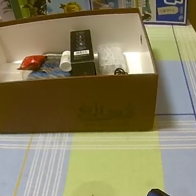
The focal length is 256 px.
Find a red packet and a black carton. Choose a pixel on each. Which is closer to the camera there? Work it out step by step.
Red packet: pixel (32, 61), depth ≈ 54.0 cm
Black carton: pixel (82, 51), depth ≈ 47.5 cm
Depths: 47.5 < 54.0
Closer: black carton
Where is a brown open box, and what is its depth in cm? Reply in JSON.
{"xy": [63, 108], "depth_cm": 40.9}
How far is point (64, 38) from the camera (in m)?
0.575
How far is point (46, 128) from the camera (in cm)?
45.1
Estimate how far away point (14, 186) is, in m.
0.396
